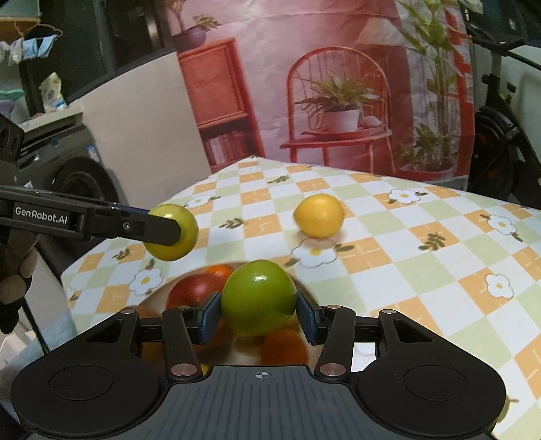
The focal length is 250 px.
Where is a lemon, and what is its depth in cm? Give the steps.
Position in the image: (320, 214)
Opposite edges: (298, 227), (341, 205)
Apparent span = √((341 - 298)² + (227 - 205)²) = 48 px
Real span ≈ 6.0 cm
Depth = focal length × real span / apparent span = 250 × 6.0 / 48 = 31.2 cm
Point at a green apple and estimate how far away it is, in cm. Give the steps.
Position in the image: (260, 293)
Opposite edges: (230, 326), (285, 271)
Apparent span = √((285 - 230)² + (326 - 271)²) = 78 px
Real span ≈ 4.2 cm
Depth = focal length × real span / apparent span = 250 × 4.2 / 78 = 13.5 cm
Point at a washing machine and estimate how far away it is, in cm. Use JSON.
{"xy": [59, 158], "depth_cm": 80.8}
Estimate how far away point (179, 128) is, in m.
1.098
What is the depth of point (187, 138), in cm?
112.5
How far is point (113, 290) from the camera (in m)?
0.320
